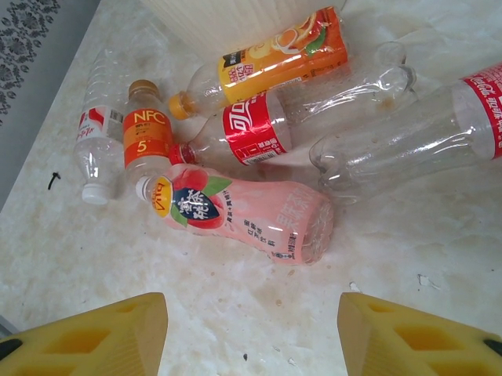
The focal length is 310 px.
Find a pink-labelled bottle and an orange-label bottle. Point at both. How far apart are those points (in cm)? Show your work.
Pink-labelled bottle: pixel (283, 218), depth ≈ 22.5 cm
Orange-label bottle: pixel (147, 127), depth ≈ 35.0 cm
Offset in the image plane ≈ 17.0 cm
Depth offset = 35.0 − 22.5 = 12.5 cm
Total distance = √(offset in the image plane² + depth offset²) = √(17.0² + 12.5²) = 21.1 cm
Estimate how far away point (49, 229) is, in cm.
46.6
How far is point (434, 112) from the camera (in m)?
0.213
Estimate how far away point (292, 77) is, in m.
0.294
